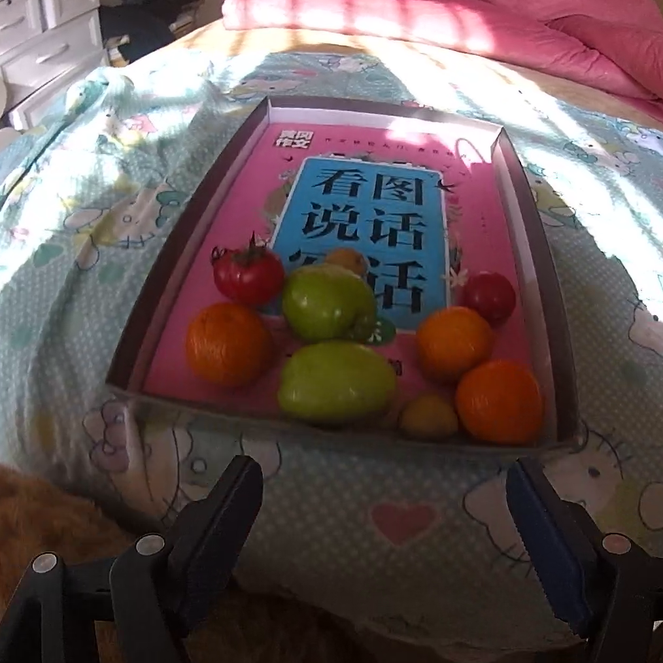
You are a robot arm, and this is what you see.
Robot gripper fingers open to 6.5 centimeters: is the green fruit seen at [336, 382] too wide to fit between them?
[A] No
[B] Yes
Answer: A
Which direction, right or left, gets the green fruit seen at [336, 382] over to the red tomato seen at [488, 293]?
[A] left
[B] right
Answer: B
